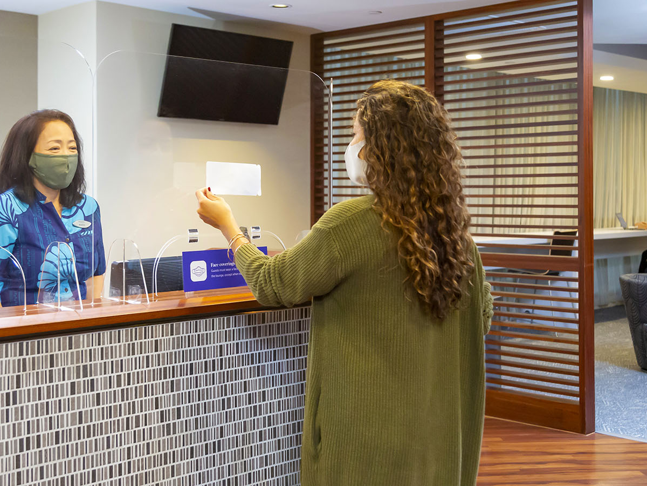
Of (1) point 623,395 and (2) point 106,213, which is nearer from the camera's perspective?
(2) point 106,213

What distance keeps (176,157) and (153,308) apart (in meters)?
0.48

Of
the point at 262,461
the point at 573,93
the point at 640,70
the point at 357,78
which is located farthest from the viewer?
the point at 640,70

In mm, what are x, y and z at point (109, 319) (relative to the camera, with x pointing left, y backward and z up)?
(476, -1589, -169)

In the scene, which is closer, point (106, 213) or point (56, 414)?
point (56, 414)

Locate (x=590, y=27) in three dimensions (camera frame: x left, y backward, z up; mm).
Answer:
(-1419, -3844, 1144)

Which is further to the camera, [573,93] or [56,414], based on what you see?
[573,93]

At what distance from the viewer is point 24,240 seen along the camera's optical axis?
69.0 inches

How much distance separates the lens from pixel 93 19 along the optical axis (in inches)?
165

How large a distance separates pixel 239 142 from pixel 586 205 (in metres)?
2.44

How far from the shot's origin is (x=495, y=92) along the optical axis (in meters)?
7.36

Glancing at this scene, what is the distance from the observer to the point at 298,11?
441 cm

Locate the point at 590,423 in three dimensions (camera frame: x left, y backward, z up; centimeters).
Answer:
(-144, -389, -97)

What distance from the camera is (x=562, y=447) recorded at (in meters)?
3.66

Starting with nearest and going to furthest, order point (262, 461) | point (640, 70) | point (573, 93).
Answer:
point (262, 461) < point (573, 93) < point (640, 70)

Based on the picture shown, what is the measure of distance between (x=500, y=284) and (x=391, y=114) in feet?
9.70

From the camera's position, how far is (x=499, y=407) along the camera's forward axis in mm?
4241

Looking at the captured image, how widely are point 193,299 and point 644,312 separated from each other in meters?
4.02

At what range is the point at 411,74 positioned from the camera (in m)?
5.76

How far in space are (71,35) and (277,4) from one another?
1259 mm

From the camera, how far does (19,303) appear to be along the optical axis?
1711mm

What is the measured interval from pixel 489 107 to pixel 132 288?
2.95 m

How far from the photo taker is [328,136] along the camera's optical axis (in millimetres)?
2321
